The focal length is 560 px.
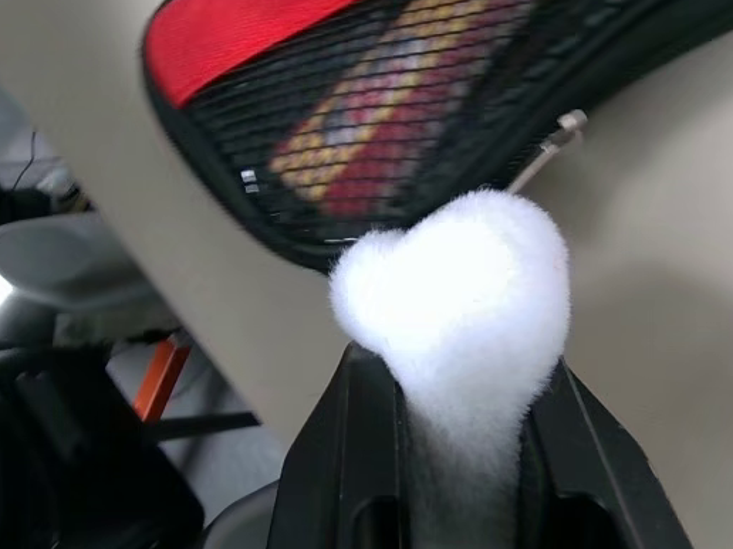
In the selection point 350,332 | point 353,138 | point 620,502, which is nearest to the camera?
point 620,502

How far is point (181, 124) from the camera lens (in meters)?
0.154

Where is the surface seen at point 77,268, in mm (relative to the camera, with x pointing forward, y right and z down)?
(367, -187, -4)

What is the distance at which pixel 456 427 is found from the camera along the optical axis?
67 millimetres

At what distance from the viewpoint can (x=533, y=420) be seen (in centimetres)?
6.5

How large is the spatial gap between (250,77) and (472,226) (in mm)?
97

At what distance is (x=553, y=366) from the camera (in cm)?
6.9

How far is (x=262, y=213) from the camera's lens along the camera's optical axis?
138 millimetres

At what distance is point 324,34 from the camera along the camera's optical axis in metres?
0.137

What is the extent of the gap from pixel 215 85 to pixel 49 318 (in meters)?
0.269

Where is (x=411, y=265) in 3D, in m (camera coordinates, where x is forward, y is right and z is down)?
(0.071, 0.006, -0.001)

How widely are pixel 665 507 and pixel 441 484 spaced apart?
0.084 feet

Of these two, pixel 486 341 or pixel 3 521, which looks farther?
pixel 3 521

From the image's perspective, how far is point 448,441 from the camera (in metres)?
0.068

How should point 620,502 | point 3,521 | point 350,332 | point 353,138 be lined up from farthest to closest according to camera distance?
point 3,521 > point 353,138 > point 350,332 > point 620,502

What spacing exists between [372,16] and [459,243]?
0.279ft

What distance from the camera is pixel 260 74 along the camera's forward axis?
14.3 centimetres

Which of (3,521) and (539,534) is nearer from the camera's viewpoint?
(539,534)

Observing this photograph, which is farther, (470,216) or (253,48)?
(253,48)

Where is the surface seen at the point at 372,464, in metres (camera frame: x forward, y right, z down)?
(0.060, 0.001, 0.020)

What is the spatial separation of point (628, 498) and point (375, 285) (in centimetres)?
3.9

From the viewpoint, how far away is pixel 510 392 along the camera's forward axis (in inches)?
2.61

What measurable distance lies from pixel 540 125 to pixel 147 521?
0.891ft
